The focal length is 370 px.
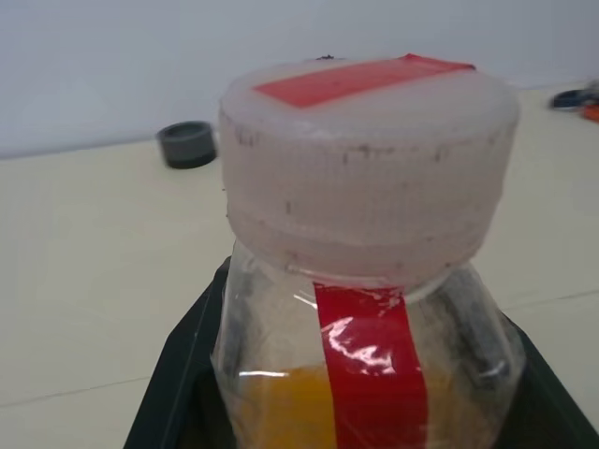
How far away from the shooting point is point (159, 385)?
0.203 feet

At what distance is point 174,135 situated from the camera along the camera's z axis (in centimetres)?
42.3

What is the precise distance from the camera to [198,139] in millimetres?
402

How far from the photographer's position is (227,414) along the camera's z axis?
0.215 ft

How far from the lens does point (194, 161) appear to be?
16.07 inches

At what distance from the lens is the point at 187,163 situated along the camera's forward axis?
409 millimetres

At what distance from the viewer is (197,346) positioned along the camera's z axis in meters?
0.07
